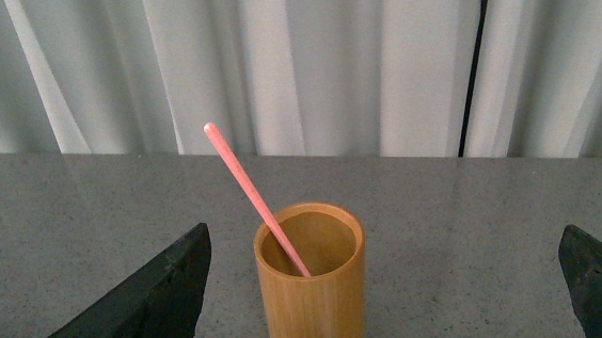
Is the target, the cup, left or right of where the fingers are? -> To line up with the cup, the gripper must shift left.
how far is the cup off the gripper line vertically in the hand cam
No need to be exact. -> In gripper coordinates, the vertical delta from the gripper's pointing axis to the cup is 180 millimetres down.
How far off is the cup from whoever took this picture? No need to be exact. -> The depth of the cup is 292 millimetres.
